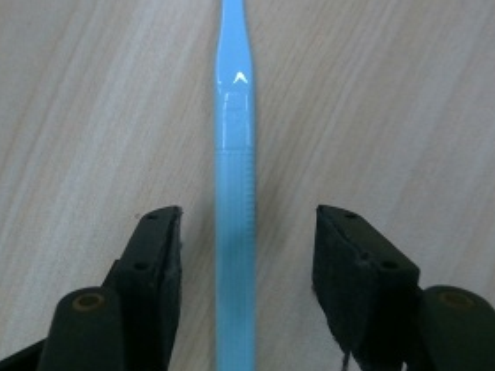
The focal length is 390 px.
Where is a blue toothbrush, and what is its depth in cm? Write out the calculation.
Position in the image: (236, 216)
Edge pixels: (214, 204), (255, 204)
Span in pixels = 255 - 214 = 41 px
Actual span ~ 1.3 cm
Depth = focal length * actual span / span in pixels = 390 * 1.3 / 41 = 12.4 cm
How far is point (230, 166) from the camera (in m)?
0.126
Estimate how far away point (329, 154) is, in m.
0.129
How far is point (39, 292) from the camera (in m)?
0.136
